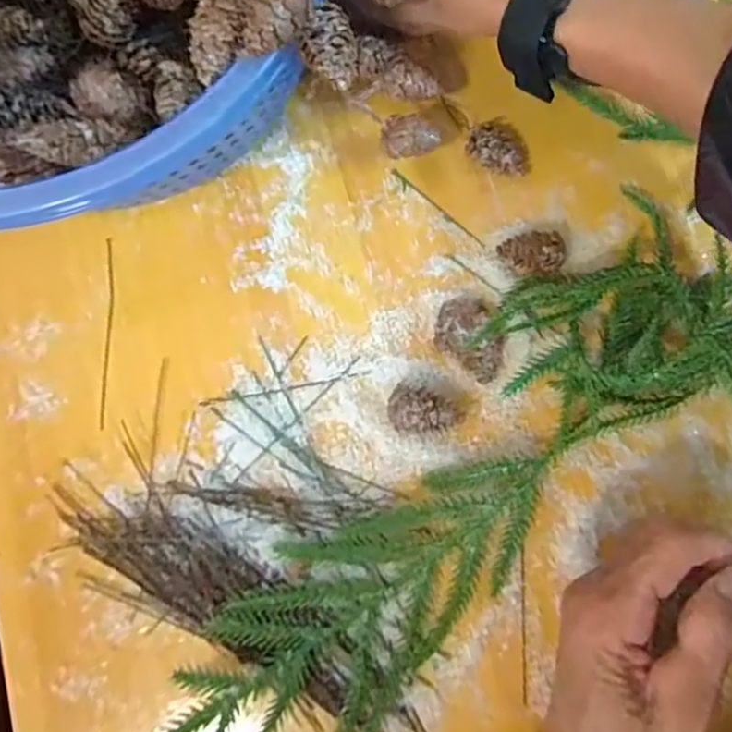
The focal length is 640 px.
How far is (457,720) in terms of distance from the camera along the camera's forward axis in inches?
13.11

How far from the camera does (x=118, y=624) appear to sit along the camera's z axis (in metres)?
0.362

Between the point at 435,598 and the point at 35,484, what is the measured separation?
20.8 cm

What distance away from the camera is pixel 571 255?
327 mm

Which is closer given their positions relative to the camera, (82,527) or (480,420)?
(480,420)

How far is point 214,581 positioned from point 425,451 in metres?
0.115

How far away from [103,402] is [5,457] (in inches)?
2.08

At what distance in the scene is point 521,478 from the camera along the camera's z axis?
1.030 feet

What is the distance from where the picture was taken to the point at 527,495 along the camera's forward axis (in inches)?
12.40

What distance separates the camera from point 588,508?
1.061 feet

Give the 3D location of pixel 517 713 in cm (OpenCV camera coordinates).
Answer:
(7.5, 15.7, 32.9)

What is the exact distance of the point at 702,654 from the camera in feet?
0.798

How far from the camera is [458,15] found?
27.3 cm

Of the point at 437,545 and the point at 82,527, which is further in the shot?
the point at 82,527

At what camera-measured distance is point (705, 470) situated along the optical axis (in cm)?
31.3

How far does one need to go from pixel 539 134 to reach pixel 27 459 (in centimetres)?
31.8

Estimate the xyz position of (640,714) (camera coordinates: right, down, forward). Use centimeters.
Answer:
(10.0, 12.1, 24.2)

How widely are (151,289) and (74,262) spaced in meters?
0.046

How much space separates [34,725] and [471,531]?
223 millimetres

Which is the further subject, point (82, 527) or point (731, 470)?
point (82, 527)

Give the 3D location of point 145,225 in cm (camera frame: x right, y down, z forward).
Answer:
(-11.9, -8.2, 37.1)
